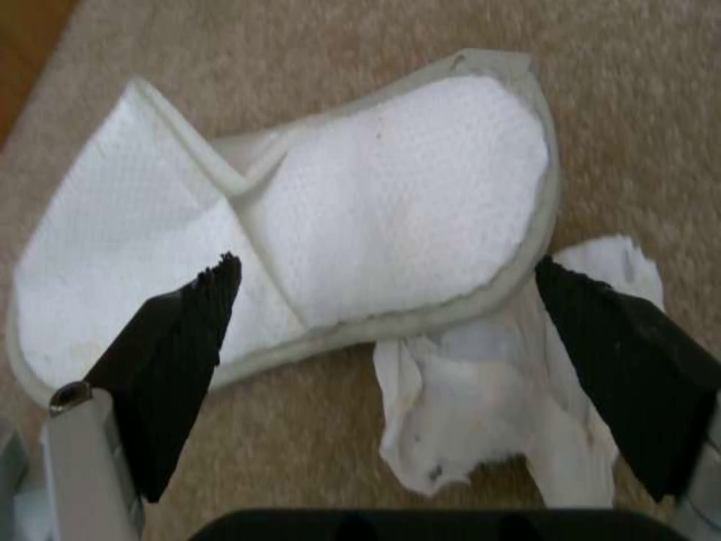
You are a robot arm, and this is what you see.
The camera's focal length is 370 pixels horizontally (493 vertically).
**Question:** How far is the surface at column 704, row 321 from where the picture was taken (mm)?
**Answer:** 130mm

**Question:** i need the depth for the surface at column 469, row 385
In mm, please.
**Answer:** 135mm

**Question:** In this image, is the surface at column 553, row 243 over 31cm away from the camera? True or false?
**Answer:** false

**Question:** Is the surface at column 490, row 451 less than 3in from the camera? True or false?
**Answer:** false

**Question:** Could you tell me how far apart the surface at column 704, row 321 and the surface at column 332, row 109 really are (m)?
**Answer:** 0.178m

